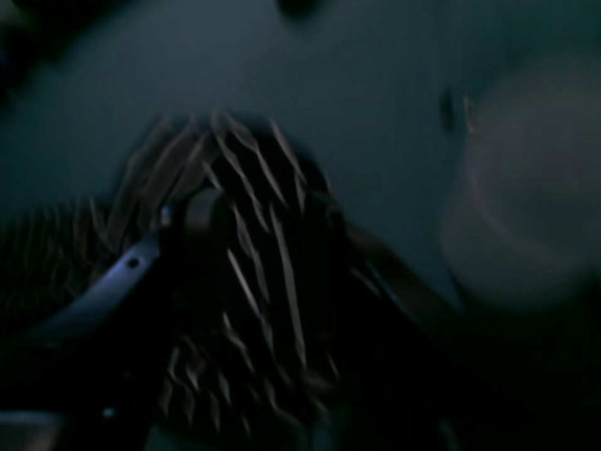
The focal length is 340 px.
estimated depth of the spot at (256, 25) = 38 centimeters
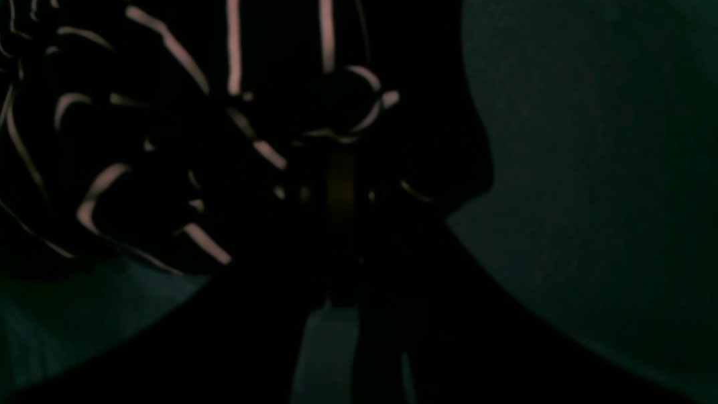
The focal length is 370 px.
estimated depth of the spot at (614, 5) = 10 centimeters
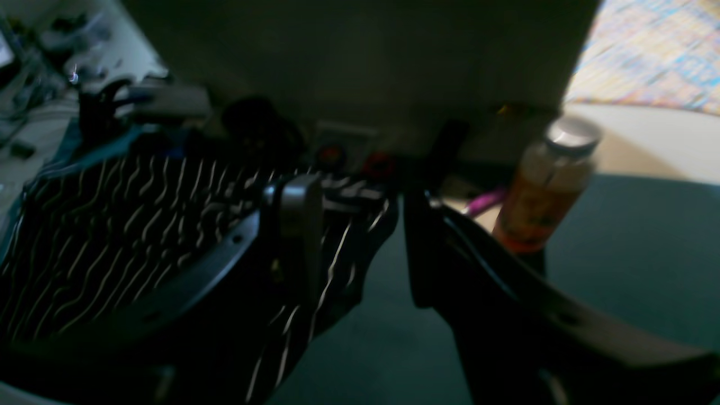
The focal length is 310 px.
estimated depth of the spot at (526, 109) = 48 centimeters
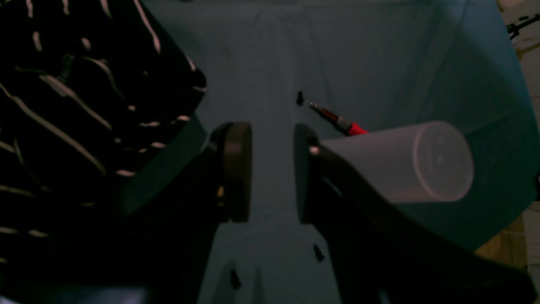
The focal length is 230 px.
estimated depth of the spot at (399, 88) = 37 centimeters
